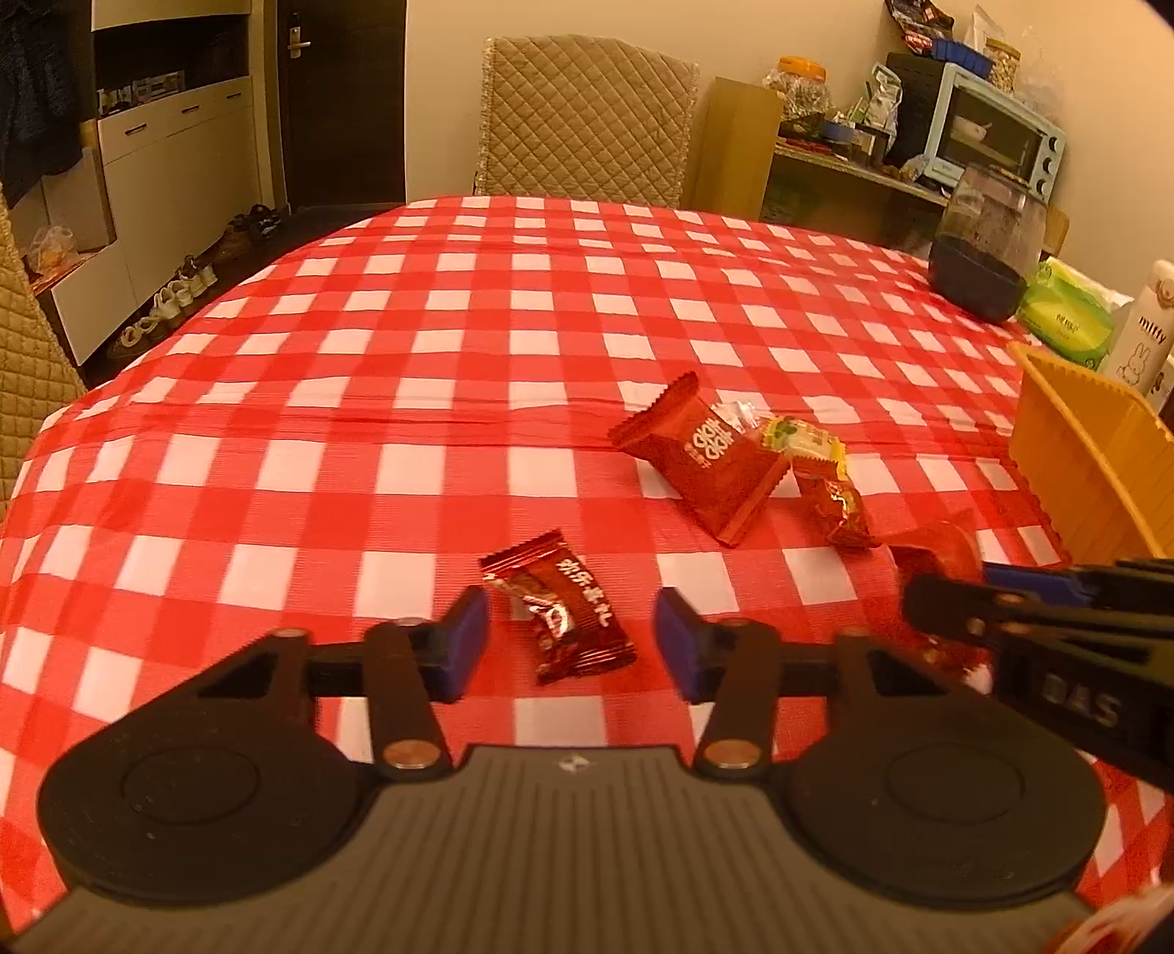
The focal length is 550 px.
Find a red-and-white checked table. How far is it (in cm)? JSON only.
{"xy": [442, 352], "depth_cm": 29.1}
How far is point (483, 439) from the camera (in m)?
0.24
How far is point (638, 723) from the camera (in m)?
0.15
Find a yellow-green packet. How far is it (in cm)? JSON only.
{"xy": [803, 440], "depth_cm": 24.6}
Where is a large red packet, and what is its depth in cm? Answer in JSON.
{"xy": [704, 459], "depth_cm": 21.1}
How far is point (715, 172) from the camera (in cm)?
107.4
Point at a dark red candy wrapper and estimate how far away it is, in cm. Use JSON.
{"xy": [560, 608], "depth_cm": 16.7}
